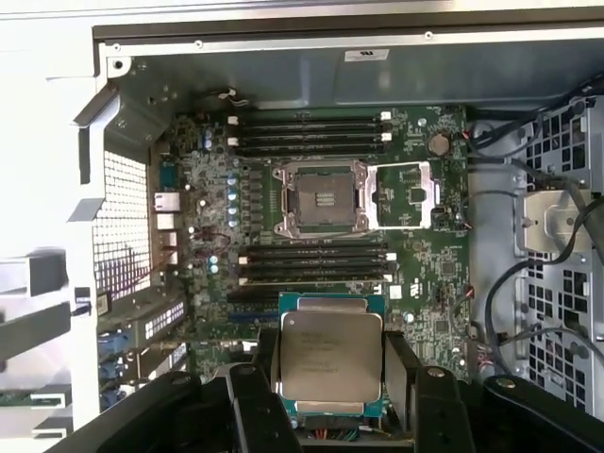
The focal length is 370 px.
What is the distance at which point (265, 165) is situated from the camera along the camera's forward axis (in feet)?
1.23

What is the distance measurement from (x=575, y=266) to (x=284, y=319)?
0.922 feet

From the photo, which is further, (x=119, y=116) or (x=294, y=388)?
(x=119, y=116)

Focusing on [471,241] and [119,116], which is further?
[471,241]

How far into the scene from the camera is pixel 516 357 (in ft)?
1.27

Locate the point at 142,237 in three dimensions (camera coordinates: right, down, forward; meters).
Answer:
(-0.140, 0.005, 0.326)

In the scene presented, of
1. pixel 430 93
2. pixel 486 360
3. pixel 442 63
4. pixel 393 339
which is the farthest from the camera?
pixel 486 360

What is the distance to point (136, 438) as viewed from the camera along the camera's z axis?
0.08m

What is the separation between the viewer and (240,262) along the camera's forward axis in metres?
0.36

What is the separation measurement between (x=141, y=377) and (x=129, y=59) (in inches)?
8.67

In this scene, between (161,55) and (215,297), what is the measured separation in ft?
0.76

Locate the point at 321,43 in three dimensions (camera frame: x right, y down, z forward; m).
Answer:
(0.011, -0.113, 0.224)

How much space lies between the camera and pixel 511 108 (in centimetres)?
38.5

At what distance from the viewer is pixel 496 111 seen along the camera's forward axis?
38.5 centimetres

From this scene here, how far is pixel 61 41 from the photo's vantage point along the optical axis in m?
0.22

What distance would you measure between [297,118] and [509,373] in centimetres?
31.9

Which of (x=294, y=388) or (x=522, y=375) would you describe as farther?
(x=522, y=375)

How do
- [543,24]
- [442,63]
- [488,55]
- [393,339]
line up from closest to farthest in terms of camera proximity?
1. [393,339]
2. [543,24]
3. [488,55]
4. [442,63]

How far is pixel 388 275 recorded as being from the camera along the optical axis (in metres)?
0.36

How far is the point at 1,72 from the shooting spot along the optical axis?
39.8cm

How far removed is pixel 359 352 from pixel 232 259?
0.777 feet

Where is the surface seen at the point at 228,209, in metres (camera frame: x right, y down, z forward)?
(-0.073, -0.022, 0.367)

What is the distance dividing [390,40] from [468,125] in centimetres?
20.4
